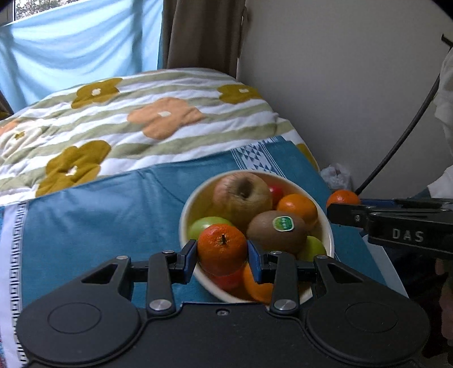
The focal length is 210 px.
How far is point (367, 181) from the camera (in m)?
0.551
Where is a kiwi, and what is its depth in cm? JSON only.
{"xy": [268, 230], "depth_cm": 21.1}
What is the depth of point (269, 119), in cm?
78.3
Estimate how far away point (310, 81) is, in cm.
82.1
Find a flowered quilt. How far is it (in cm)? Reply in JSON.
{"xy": [82, 134], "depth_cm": 64.4}
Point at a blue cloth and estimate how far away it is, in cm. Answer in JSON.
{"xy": [84, 41], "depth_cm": 85.5}
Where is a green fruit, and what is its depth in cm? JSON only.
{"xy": [313, 248], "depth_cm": 22.0}
